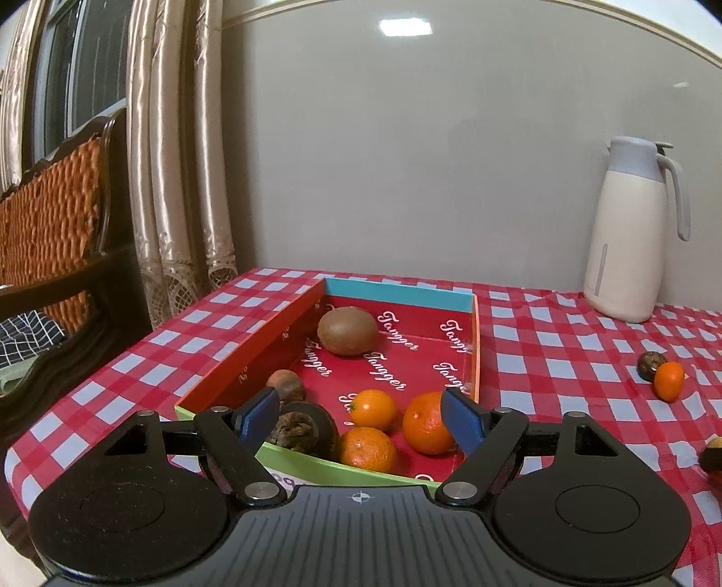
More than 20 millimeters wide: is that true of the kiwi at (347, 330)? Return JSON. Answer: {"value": true}
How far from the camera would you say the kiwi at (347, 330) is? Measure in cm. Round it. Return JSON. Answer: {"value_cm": 31}
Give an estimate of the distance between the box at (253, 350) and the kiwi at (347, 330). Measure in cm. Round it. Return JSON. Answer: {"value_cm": 9}
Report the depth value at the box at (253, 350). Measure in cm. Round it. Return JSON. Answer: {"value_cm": 25}
